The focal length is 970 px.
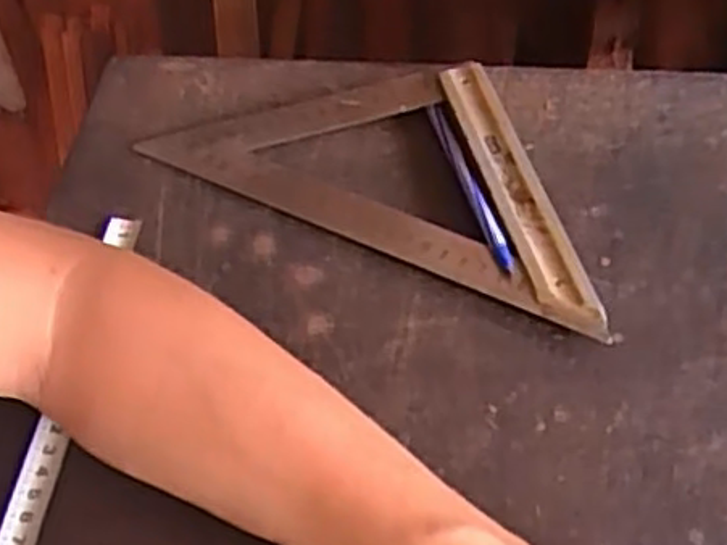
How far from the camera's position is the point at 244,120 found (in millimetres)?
520

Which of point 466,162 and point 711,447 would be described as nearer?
point 711,447

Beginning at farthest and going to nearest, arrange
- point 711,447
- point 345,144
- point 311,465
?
point 345,144 > point 711,447 > point 311,465

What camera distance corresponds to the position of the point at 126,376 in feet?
1.164

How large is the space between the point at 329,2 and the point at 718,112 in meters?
1.052

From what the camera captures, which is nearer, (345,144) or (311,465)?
(311,465)

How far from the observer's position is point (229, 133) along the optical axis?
51.5 centimetres

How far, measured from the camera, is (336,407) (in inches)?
13.94

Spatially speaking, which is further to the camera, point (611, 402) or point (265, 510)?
point (611, 402)

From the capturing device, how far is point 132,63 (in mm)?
562

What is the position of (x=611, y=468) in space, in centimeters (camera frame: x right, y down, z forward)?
(10.1, 8.0, 39.4)

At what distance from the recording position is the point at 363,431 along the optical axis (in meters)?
0.349

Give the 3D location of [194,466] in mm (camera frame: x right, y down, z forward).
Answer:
(-62, 71, 356)

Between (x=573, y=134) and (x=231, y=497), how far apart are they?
0.276 m

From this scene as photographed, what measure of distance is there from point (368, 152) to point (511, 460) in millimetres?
188

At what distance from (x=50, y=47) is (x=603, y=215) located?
3.605 feet

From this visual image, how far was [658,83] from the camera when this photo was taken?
21.12 inches

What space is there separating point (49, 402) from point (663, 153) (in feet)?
1.070

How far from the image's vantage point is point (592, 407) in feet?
1.353

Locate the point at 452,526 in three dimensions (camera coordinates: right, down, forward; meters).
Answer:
(0.029, 0.084, 0.321)

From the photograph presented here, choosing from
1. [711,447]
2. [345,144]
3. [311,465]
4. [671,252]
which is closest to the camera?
[311,465]

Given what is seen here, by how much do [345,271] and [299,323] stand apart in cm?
3.7

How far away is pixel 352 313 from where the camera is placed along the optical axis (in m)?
0.447
